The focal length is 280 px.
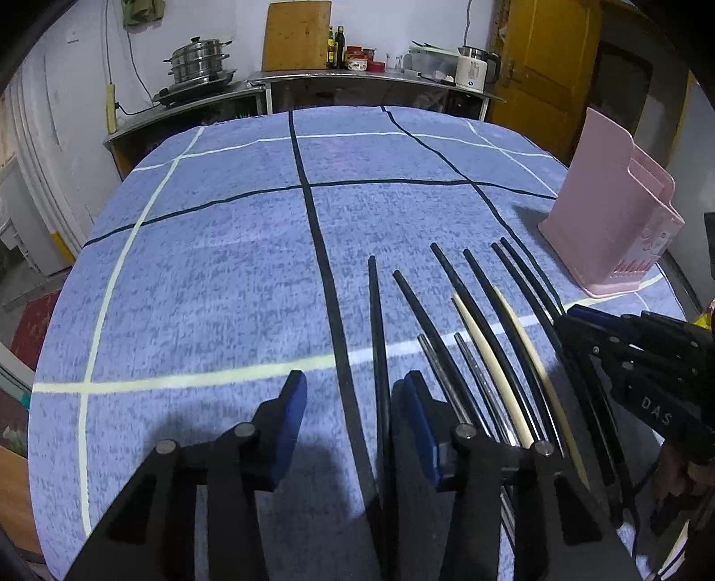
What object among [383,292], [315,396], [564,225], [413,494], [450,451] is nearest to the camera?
[450,451]

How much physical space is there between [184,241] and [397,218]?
0.536ft

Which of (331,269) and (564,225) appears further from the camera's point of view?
(564,225)

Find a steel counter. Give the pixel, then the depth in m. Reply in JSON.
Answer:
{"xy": [316, 75], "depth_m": 0.768}

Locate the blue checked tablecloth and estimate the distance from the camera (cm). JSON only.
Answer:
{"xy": [224, 268], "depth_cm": 16.0}

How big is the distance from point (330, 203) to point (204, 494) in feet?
0.68

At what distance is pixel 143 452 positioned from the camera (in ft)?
0.30

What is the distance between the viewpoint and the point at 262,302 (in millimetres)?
148

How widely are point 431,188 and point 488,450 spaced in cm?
22.7

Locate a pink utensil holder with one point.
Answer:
(612,215)

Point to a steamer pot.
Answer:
(197, 61)

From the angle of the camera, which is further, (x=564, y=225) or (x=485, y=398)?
(x=564, y=225)

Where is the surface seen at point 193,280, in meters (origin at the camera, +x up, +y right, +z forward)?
(0.017, -0.102, 0.153)

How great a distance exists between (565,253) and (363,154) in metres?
0.23

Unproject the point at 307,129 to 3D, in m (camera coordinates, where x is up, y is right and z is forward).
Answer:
(0.246, -0.064, 0.321)

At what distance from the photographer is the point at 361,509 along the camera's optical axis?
91 millimetres

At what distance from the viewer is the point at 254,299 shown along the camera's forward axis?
148 millimetres

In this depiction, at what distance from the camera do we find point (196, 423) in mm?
105

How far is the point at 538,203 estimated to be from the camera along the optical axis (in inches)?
9.82

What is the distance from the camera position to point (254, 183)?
0.22 m

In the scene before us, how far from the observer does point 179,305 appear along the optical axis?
141 mm
